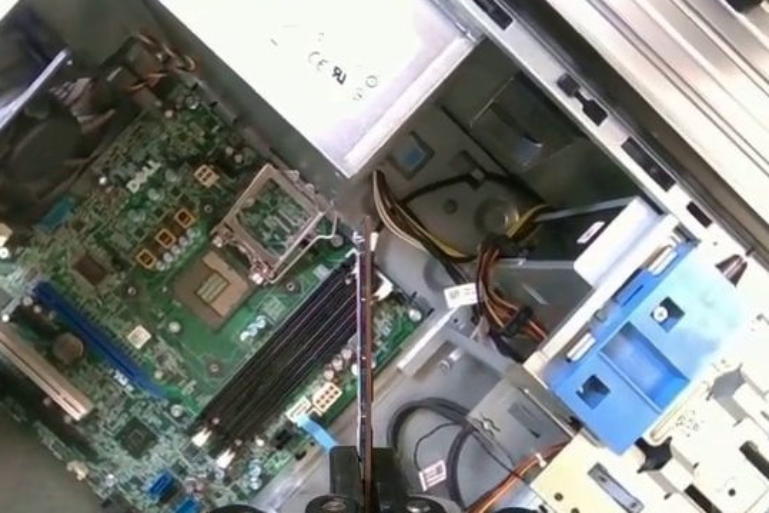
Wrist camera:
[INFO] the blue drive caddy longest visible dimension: 3 inches
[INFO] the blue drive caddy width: 2 inches
